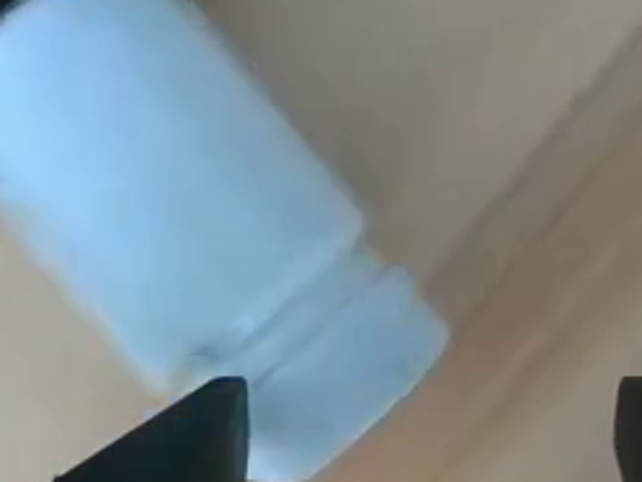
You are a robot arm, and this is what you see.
Query: Next: the spot at <264, 403> or the spot at <594, 308>, which is closer to the camera? Return JSON.
Result: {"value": "spot at <264, 403>"}
Query: How far is the spot at <238, 364> from where the picture was taken (mm)? Return JSON.
Result: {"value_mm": 110}
Query: Distance of the spot at <163, 398> relative to the spot at <272, 215> (mm)? Return JSON.
Result: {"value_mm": 53}
